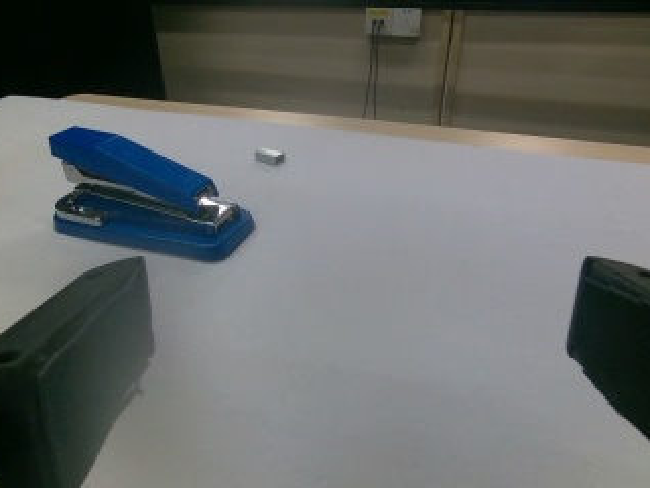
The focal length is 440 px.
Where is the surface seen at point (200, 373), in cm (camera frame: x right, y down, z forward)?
(-5.5, 5.7, 19.3)

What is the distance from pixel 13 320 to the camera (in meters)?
0.22

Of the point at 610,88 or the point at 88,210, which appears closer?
the point at 88,210

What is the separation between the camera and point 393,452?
0.16 meters

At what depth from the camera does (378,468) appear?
157mm

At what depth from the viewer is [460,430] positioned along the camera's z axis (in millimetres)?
169

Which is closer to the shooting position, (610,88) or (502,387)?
(502,387)

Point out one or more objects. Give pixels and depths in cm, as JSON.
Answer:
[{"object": "stapler", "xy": [147, 200], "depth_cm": 27.4}, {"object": "grey block", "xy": [269, 155], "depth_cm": 37.0}]

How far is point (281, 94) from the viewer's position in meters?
1.58

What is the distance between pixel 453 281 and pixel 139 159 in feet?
0.65

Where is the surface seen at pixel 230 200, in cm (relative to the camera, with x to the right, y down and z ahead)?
(-6.9, -3.2, 32.2)

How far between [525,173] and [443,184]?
6.6 centimetres

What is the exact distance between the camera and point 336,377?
0.625 feet

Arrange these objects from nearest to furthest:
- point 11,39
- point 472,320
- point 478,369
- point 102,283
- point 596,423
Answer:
point 102,283, point 596,423, point 478,369, point 472,320, point 11,39

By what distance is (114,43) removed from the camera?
3.692 ft

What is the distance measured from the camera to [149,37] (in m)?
1.25

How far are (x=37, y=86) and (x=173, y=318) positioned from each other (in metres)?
0.98

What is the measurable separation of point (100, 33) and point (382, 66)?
2.739ft
